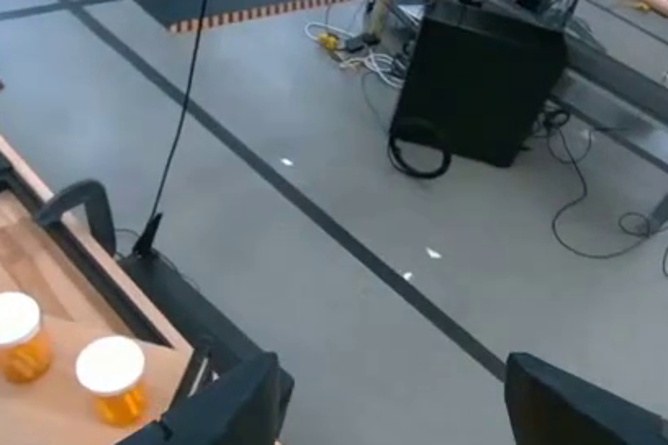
the white cap located at (110, 362) sideways distance from gripper	left by 17.9 cm
end effector to the white cap located at (110, 362) axial	23.5 cm
